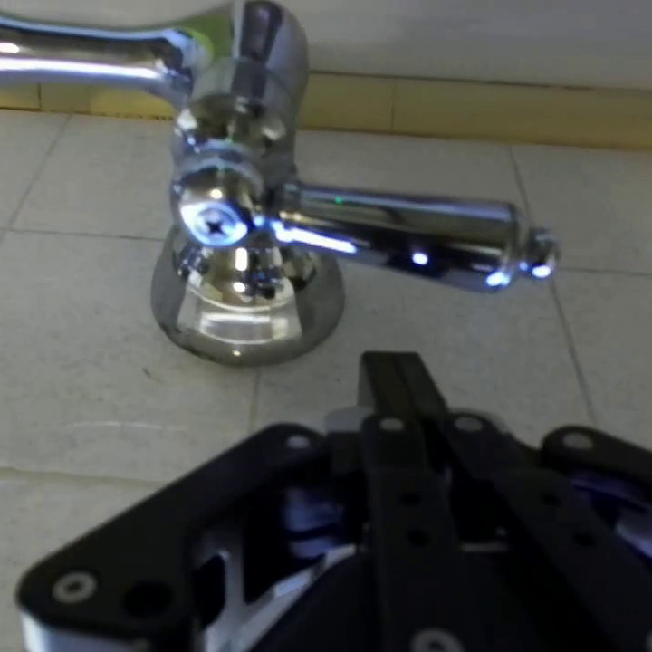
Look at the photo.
Query: Which way, right or left, should the chrome lever handle at x=465, y=243 be pushed, as seen from the camera, to bring it to the middle of the picture?
Result: left
Query: If a gripper meant to grasp the leftmost of the chrome lever handle at x=465, y=243 or the round chrome wall flange at x=244, y=300 in the image slipped onto the other one, which did it end up grasping?
Result: the chrome lever handle
